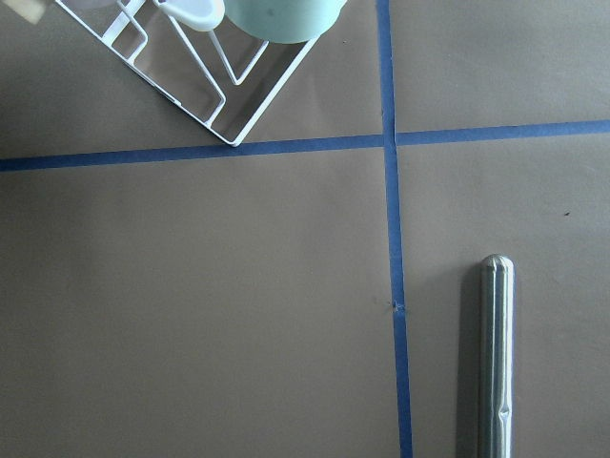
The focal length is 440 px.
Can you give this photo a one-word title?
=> Tabletop
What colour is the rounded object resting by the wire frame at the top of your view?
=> It is a pale mint green.
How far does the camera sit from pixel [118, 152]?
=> 352 mm
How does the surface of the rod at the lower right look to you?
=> It looks smooth and shiny, with bright reflections running along its length.
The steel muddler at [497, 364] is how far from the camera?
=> 338 mm
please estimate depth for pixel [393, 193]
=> 350 mm
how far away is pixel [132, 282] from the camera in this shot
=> 355 mm
